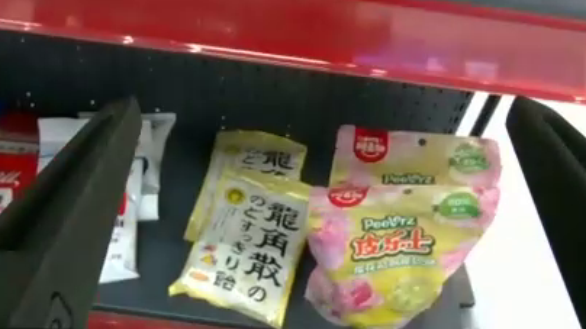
<question>is the snack packets thinner than 200 millimeters across
True or false?</question>
<answer>True</answer>
